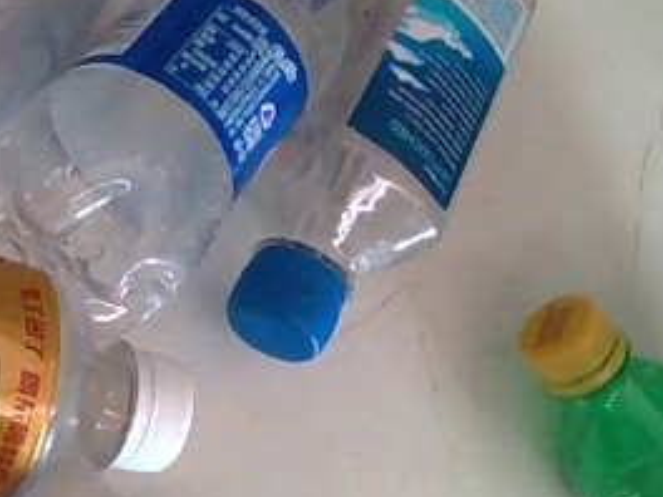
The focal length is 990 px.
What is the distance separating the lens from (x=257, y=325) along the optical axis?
0.901 feet

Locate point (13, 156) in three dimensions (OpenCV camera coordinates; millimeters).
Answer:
(-74, -21, 224)

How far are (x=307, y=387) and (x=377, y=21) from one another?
11.5cm

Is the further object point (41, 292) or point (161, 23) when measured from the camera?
point (161, 23)

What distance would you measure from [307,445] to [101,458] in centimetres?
9.0

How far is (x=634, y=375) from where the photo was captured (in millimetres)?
340

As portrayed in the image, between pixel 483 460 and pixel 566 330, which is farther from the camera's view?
pixel 483 460

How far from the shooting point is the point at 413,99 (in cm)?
28.8

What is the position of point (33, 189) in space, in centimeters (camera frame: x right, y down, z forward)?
(-6.9, -1.4, 22.4)

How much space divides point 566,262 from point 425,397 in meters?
0.095

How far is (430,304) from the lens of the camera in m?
0.353

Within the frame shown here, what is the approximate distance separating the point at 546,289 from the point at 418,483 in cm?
10.0

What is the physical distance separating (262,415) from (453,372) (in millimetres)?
83

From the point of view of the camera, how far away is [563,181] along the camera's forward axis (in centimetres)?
41.0

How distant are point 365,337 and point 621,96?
18.6cm

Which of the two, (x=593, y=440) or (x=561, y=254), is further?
(x=561, y=254)

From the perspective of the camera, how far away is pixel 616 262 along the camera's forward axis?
1.383 ft

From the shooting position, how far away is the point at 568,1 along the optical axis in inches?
17.05

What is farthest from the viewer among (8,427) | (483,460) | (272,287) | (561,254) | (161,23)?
(561,254)

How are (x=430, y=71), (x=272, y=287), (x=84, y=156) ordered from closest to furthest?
1. (x=84, y=156)
2. (x=272, y=287)
3. (x=430, y=71)

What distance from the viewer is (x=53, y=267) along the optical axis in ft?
0.738

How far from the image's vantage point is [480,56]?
312mm

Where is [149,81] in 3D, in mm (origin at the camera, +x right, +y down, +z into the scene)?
(-44, -40, 236)
